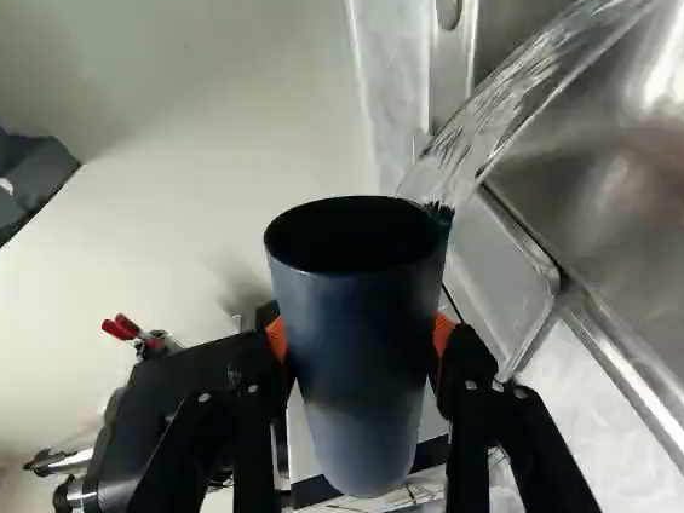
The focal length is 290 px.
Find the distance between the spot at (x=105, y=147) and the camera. around 444 mm
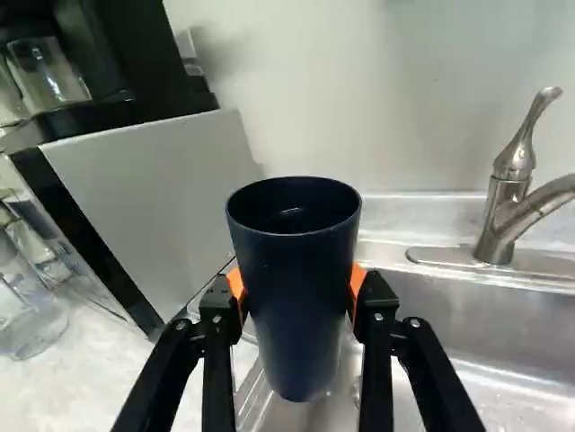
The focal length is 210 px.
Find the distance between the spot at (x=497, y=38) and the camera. around 309 mm
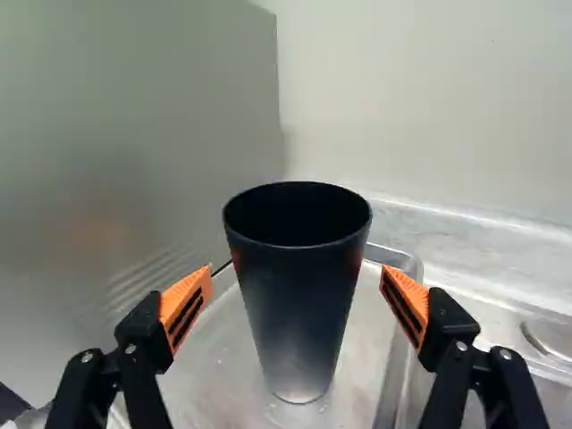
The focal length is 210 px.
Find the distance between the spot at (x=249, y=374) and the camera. around 201 mm
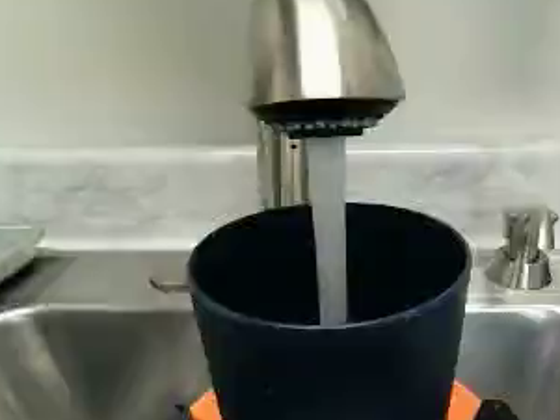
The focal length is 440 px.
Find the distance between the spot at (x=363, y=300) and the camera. around 149 mm
